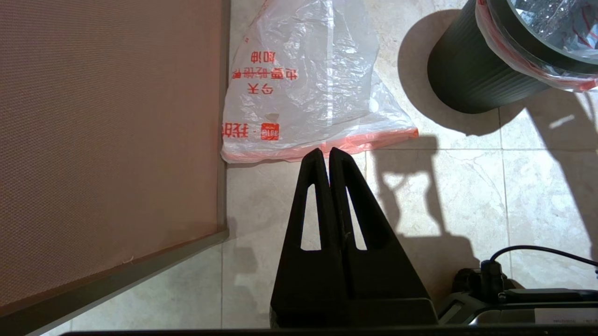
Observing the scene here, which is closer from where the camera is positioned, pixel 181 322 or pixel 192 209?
pixel 192 209

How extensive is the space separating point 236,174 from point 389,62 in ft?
1.400

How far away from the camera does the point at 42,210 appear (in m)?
0.195

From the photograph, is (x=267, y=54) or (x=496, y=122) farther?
(x=496, y=122)

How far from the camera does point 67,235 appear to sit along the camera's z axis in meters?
0.217

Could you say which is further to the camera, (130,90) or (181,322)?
(181,322)

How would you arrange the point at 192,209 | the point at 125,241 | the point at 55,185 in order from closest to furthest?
the point at 55,185 < the point at 125,241 < the point at 192,209

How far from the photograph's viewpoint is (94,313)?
0.626 meters

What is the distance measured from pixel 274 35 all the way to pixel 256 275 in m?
0.473

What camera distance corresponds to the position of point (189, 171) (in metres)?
0.454

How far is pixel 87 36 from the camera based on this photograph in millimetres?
238

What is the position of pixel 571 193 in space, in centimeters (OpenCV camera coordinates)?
(60.0, 5.1, 66.5)

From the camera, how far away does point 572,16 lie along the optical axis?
45.2cm

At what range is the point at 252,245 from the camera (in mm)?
644

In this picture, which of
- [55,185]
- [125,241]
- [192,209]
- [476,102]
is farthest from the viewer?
[476,102]

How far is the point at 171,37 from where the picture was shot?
1.279 ft

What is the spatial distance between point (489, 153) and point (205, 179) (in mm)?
605

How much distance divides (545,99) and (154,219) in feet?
2.719

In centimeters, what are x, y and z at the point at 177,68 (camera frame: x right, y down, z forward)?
(-16.1, -13.7, 41.0)

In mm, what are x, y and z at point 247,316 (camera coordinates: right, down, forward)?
(-103, 301, 628)

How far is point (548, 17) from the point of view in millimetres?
444

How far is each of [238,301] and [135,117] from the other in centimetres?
46.0

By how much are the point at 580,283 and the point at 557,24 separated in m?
0.542
